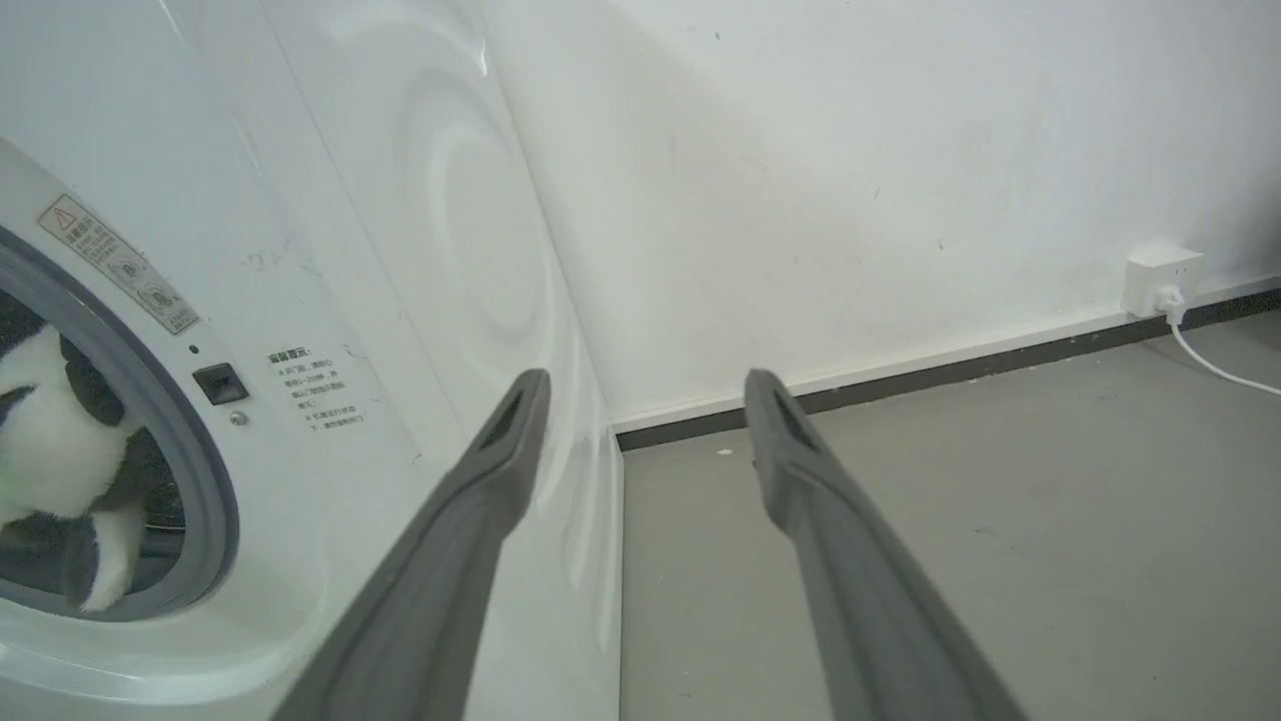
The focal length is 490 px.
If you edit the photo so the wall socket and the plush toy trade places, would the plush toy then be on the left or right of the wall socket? right
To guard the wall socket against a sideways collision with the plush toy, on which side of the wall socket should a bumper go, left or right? left
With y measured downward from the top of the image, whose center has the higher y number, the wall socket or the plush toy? the plush toy
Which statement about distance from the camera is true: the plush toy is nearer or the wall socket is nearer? the plush toy is nearer
